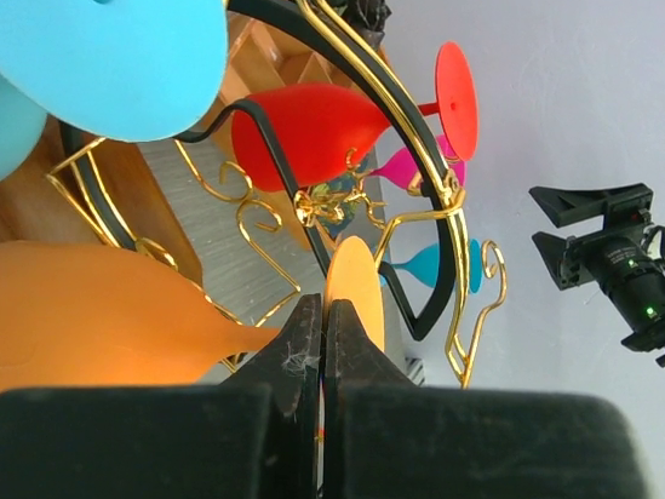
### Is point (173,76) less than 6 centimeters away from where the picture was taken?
no

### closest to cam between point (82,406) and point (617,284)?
point (82,406)

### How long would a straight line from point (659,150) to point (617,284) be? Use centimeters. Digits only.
30.3

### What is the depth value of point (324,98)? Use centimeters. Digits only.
34.5

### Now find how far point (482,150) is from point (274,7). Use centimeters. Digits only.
65.6

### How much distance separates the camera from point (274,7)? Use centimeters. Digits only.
19.7

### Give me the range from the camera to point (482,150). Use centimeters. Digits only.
78.9

